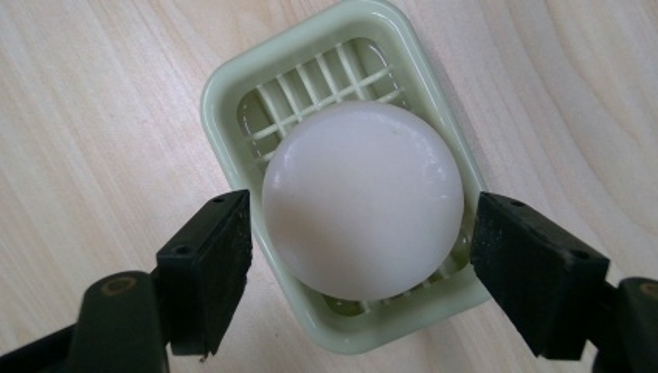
(1) How far are point column 109, row 201 and the pale green slotted soap dish at column 233, row 86 from each other? No need to be exact.
Solution: That's roughly 10 centimeters.
(2) Estimate the distance between the camera and point column 27, row 22. No need to be exact.
Solution: Maybe 16 centimeters.
(3) Find which of the round white soap at column 362, row 210 and point column 146, row 174 lies farther from the camera.
Solution: Point column 146, row 174 is further.
(4) Along the camera's viewing axis, how much farther is point column 398, row 48 than point column 124, row 320? No need to be exact.
Solution: That's about 6 centimeters.
(5) What's the depth to the pale green slotted soap dish at column 233, row 86? No need to be exact.
Solution: It's about 12 centimeters away.
(6) How far does point column 592, row 159 lie from the point of view of this shot? No need to be exact.
Solution: 15 centimeters, roughly.
(7) Estimate the camera's range to point column 228, row 36. No need to be exact.
Solution: That's 15 centimeters.
(8) What's the camera depth reading for point column 109, row 201? No need to be exact.
Solution: Around 16 centimeters.
